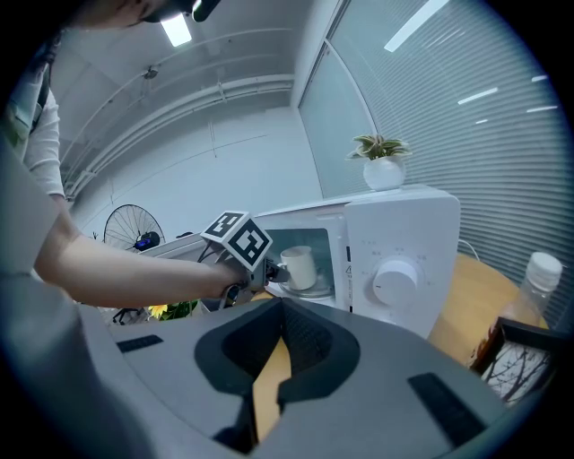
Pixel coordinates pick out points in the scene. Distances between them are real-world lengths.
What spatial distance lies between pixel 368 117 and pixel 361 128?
0.106 meters

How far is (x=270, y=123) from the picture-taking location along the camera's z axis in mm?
1841

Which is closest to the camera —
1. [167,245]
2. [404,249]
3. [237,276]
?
[404,249]

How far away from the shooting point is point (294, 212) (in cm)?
21.6

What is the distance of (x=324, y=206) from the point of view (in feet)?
0.571

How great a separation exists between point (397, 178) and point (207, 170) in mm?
2237

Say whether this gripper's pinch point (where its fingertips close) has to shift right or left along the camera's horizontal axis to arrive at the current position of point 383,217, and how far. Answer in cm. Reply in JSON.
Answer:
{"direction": "right", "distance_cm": 8.8}

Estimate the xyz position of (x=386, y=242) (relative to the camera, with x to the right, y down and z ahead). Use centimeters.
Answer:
(8.7, 1.1, 10.0)

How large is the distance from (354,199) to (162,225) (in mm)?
2547

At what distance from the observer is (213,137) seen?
172.5 centimetres

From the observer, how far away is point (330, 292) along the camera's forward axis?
296 mm

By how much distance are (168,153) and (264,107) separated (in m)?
1.758

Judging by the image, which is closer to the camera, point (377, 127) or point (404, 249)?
point (404, 249)

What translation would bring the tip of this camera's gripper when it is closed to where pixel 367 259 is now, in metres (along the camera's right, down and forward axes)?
(0.087, -0.024, 0.012)

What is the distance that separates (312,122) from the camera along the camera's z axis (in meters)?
1.466

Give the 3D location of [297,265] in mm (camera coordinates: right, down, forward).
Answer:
(28, 82, 302)

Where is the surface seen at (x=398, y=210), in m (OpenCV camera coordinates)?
(0.088, -0.015, 0.086)

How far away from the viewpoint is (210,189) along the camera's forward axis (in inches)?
70.87

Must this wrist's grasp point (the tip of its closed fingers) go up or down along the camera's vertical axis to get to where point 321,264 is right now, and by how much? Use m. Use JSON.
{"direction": "down", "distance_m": 0.064}

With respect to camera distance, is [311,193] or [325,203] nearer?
[325,203]

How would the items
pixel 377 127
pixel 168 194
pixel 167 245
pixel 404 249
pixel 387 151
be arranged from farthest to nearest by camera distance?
1. pixel 168 194
2. pixel 377 127
3. pixel 167 245
4. pixel 387 151
5. pixel 404 249

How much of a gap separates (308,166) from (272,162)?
1.799 ft

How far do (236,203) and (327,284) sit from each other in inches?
71.99

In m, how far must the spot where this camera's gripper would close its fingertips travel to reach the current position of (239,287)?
0.122

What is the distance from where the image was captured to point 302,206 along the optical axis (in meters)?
0.205

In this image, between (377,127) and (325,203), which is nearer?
(325,203)

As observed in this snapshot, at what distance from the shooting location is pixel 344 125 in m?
0.967
